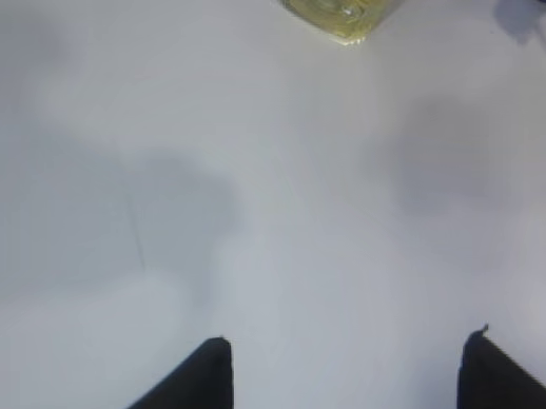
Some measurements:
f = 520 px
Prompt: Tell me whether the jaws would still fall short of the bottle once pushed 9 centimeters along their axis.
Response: yes

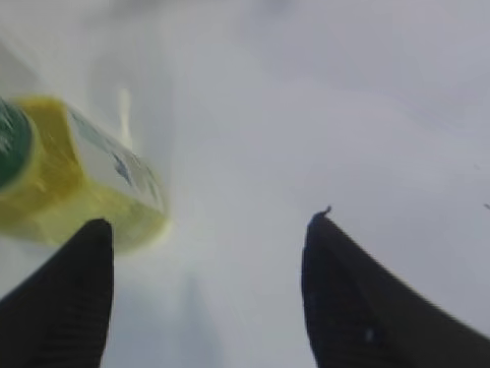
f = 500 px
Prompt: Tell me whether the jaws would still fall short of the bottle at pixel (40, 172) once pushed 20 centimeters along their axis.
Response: no

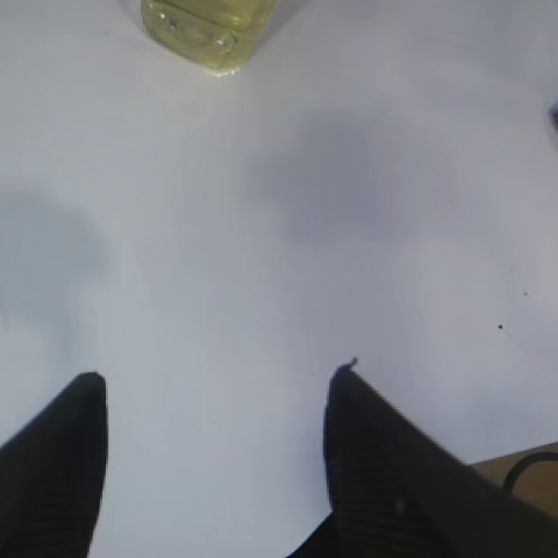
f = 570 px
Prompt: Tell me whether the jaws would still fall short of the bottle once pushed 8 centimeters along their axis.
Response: yes

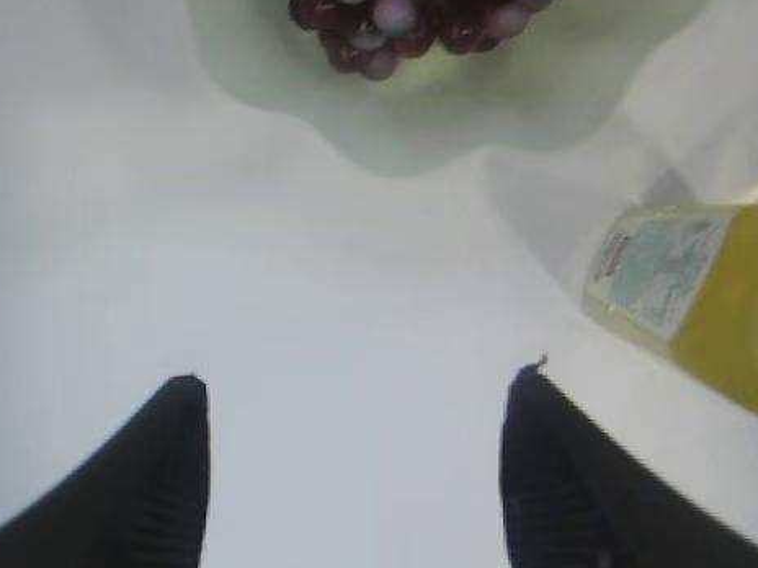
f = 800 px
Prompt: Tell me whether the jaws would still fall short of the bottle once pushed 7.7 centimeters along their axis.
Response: yes

